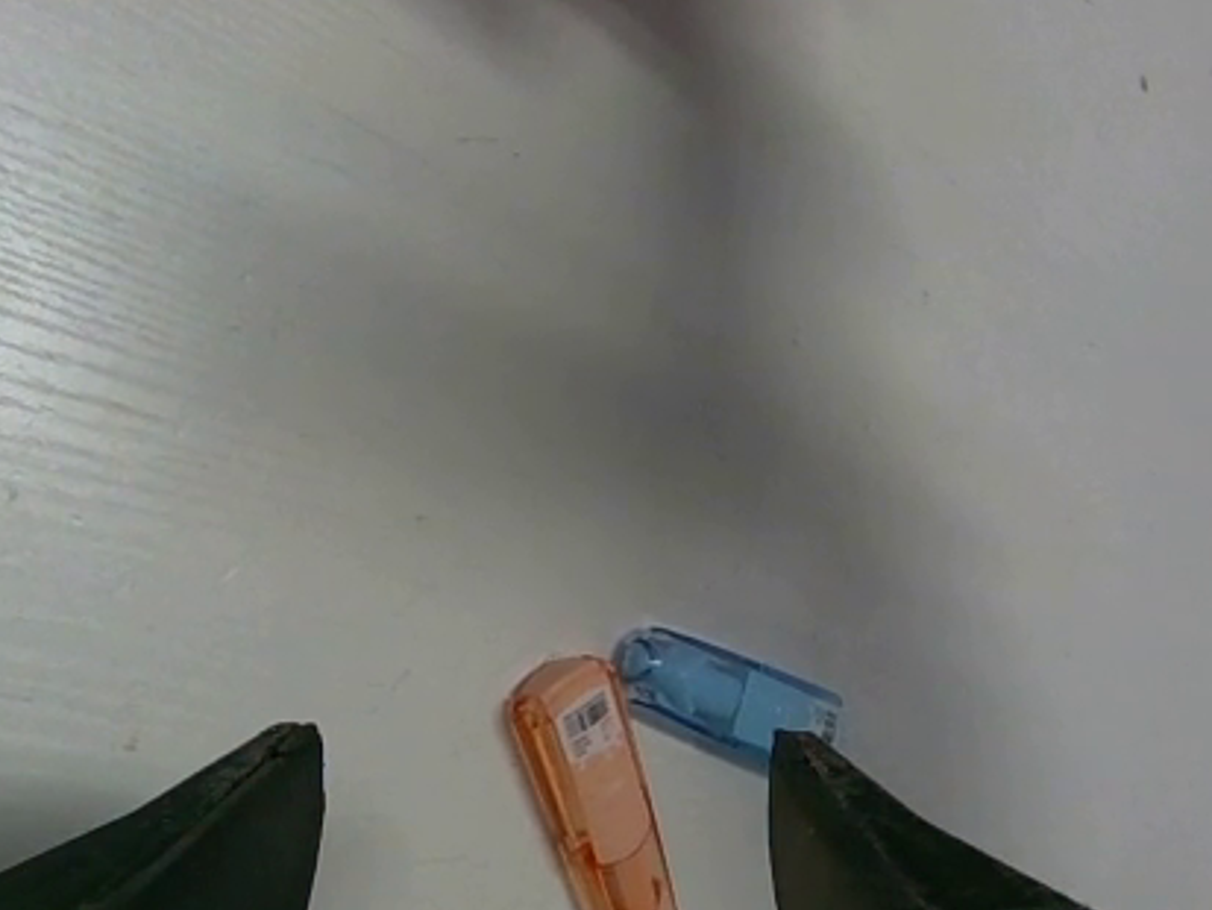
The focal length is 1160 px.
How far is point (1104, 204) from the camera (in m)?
0.446
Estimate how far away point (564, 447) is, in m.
0.272
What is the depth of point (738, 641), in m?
0.319
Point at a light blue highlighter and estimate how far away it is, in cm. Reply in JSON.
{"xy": [711, 694], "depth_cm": 29.7}
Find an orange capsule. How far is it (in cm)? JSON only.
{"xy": [567, 714], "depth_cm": 26.3}
